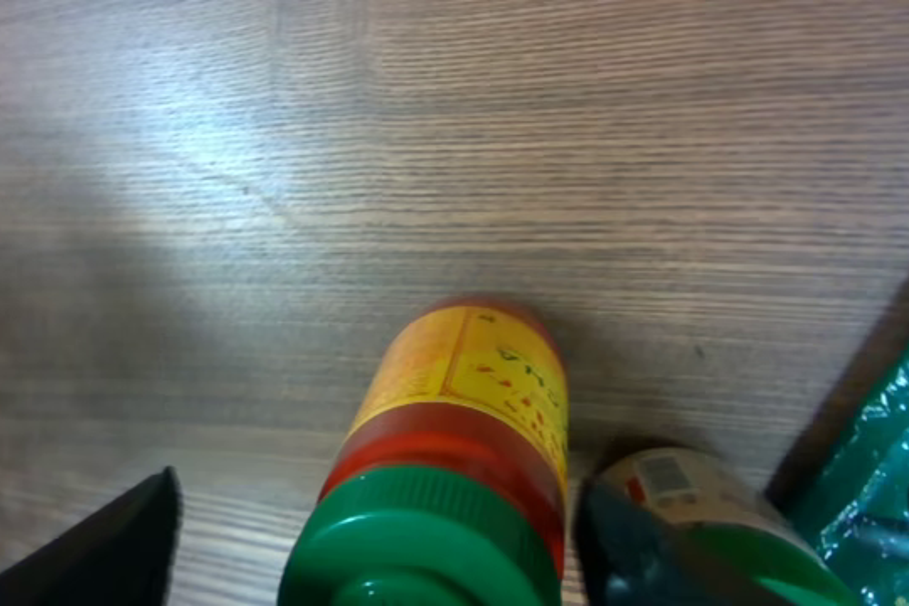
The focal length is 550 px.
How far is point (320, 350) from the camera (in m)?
0.236
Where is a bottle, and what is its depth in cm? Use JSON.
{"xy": [436, 524], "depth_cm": 8.4}
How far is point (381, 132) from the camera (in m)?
0.218
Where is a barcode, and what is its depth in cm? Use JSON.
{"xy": [664, 478], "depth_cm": 18.3}
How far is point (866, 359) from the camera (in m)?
0.187
